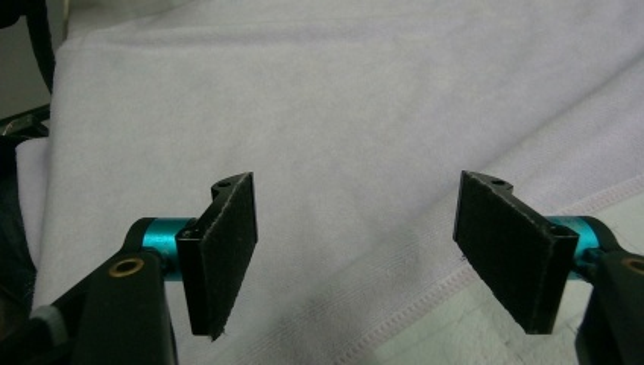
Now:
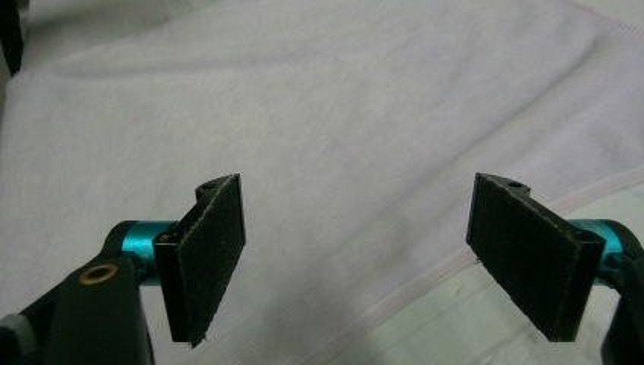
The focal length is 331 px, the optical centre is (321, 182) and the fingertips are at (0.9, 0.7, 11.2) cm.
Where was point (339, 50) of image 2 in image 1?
[398, 29]
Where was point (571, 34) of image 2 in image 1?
[635, 22]
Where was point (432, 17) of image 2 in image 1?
[489, 2]
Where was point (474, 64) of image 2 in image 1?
[537, 48]
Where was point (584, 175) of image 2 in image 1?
out of view
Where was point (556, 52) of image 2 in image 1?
[622, 39]
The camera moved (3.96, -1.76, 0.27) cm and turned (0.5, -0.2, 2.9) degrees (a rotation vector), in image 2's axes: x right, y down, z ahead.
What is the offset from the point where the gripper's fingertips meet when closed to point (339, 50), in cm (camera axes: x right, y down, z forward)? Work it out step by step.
Match in image 1: (398, 29)
Lens distortion: small
Corrected for the turn = (398, 29) rotated by (-0.5, 0.2, -2.9) degrees = (391, 29)
Disparity in x = 391 - 339 = 52 px
Pixels from centre = 391 - 321 = 70 px
Depth = (focal length * move right - pixels from centre * move ahead) / disparity = (331 * 3.96 - 70 * 0.27) / 52 = (1310.76 - 18.9) / 52 = 1291.86 / 52 = 24.8 cm
Right of the camera = (x - centre x) * depth / focal length = (339 - 321) * 24.8 / 331 = 1.3 cm
Down from the camera = (y - centre y) * depth / focal length = (50 - 182) * 24.8 / 331 = -9.9 cm
Offset = (right, down, depth) - fingertips = (1.3, -9.9, 24.8) - (0.9, 0.7, 11.2) = (0.4, -10.6, 13.6) cm
If I closed now, would that point be between the fingertips? no
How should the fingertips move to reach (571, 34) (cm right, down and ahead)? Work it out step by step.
Match in image 1: (635, 22)
Lens distortion: small
Corrected for the turn = (635, 22) rotated by (-0.5, 0.2, -2.9) degrees = (627, 9)
Disparity in x = 627 - 571 = 56 px
Pixels from centre = 627 - 321 = 306 px
Depth = (focal length * move right - pixels from centre * move ahead) / disparity = (331 * 3.96 - 306 * 0.27) / 56 = (1310.76 - 82.62) / 56 = 1228.14 / 56 = 21.9 cm
Right of the camera ~ 16.7 cm
Down from the camera ~ -9.9 cm
Offset = (right, down, depth) - fingertips = (16.7, -9.9, 21.9) - (0.9, 0.7, 11.2) = (15.8, -10.6, 10.7) cm
If I closed now, would that point be between the fingertips? no
